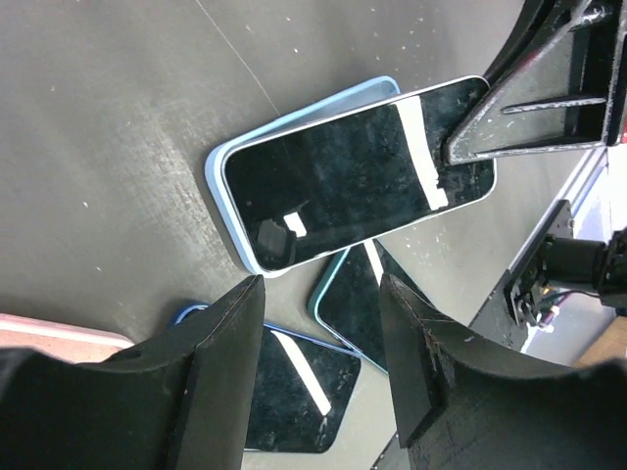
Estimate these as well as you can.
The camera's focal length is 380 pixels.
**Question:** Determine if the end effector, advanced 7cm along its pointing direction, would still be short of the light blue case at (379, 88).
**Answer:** yes

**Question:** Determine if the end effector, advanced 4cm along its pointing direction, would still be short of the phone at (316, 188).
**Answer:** yes

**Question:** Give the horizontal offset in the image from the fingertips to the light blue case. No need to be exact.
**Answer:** 4cm right

